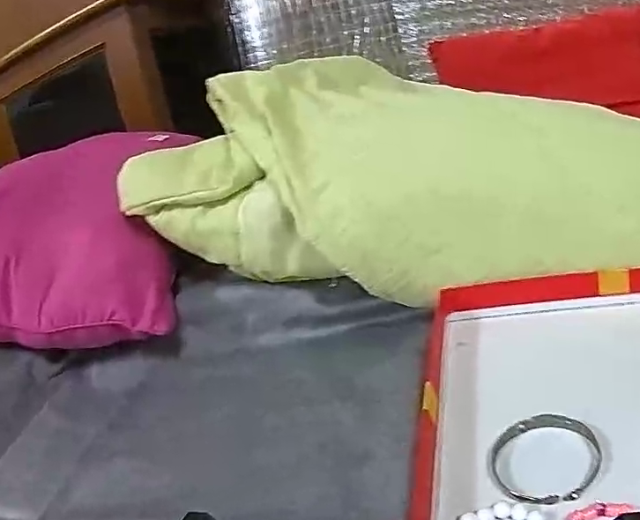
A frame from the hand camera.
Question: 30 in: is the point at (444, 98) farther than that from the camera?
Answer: no

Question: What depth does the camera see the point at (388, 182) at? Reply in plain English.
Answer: The z-distance from the camera to the point at (388, 182) is 16.3 in.

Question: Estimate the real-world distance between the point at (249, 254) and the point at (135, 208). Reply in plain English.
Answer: The estimated distance from the point at (135, 208) to the point at (249, 254) is 5.2 in.

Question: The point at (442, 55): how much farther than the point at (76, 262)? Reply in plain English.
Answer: Along the optical axis, the point at (442, 55) lies beyond the point at (76, 262) by 15.9 in.

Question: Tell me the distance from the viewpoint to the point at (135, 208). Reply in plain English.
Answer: The depth of the point at (135, 208) is 20.0 in.

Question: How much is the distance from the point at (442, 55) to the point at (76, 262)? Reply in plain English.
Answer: A straight line from the point at (442, 55) to the point at (76, 262) would be 27.6 in long.

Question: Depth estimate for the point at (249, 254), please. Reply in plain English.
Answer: From where the picture was taken, the point at (249, 254) is about 18.8 in away.

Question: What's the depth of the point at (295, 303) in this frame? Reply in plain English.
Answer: Relative to the camera, the point at (295, 303) sits at a depth of 20.0 in.

